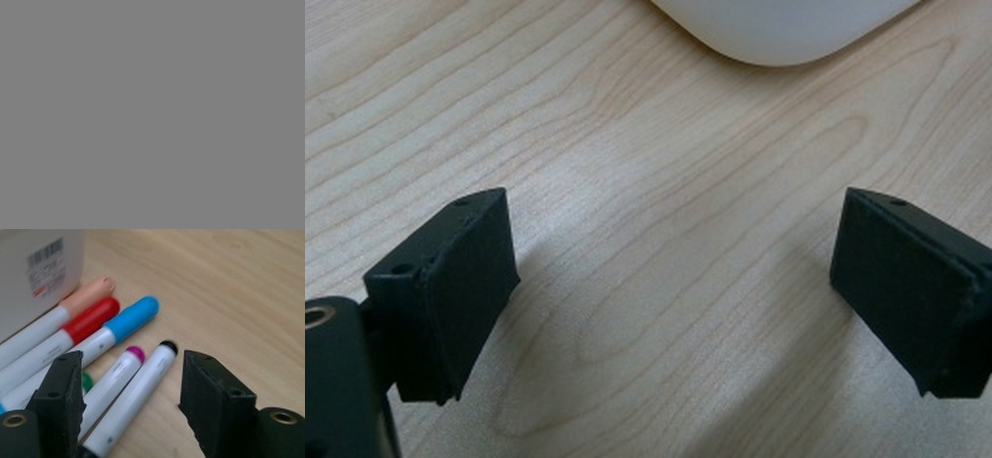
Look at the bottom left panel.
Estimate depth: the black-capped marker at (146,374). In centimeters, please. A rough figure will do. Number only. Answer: 17
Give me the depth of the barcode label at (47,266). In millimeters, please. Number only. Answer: 147
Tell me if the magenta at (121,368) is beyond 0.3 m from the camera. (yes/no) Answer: No.
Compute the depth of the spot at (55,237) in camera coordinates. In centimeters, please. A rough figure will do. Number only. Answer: 14
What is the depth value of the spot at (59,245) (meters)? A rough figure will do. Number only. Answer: 0.14
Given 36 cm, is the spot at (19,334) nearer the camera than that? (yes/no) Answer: Yes.
